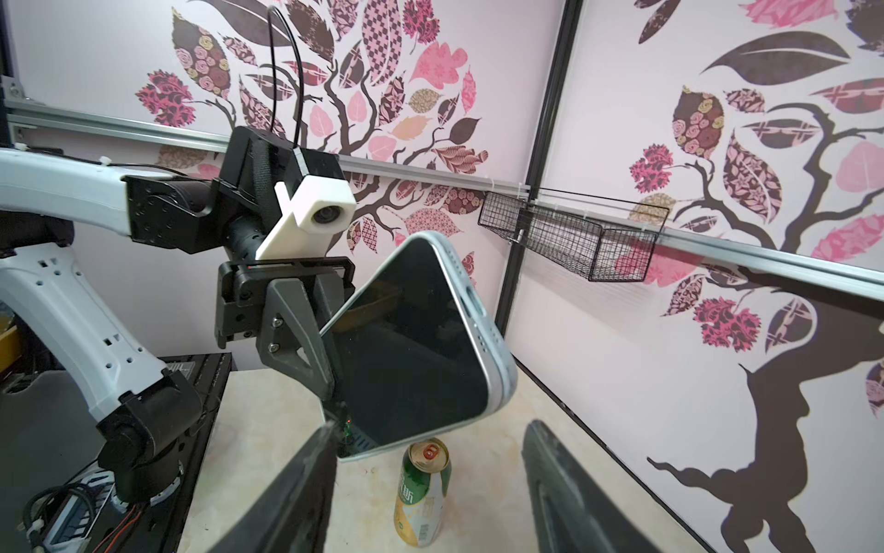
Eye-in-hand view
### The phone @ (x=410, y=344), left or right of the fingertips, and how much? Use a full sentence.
To be in line with the phone @ (x=410, y=344), the fingertips should slide 0.7 centimeters to the left.

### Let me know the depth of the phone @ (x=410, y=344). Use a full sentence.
From the lens, the phone @ (x=410, y=344) is about 14.1 centimeters away.

